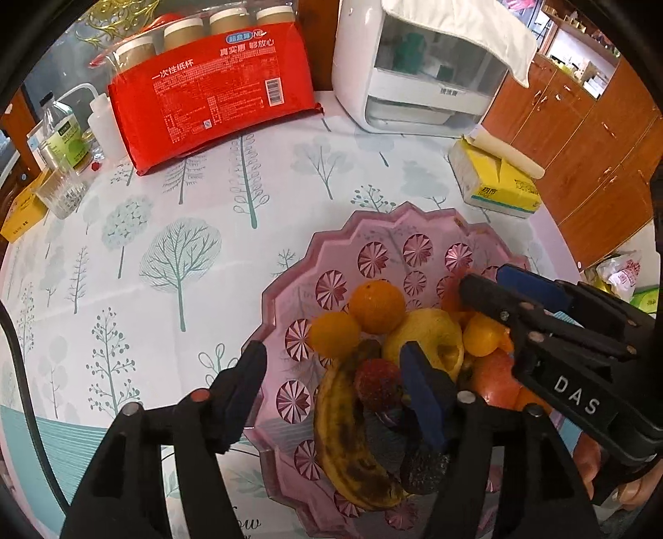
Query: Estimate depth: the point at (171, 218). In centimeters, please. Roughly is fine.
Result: 25
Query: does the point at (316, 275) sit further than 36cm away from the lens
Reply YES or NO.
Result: NO
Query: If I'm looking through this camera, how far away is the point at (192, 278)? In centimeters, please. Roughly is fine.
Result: 22
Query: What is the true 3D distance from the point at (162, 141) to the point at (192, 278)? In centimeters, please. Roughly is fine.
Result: 20
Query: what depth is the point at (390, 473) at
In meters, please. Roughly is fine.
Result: 0.13
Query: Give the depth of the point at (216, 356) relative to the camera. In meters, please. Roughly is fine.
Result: 0.20
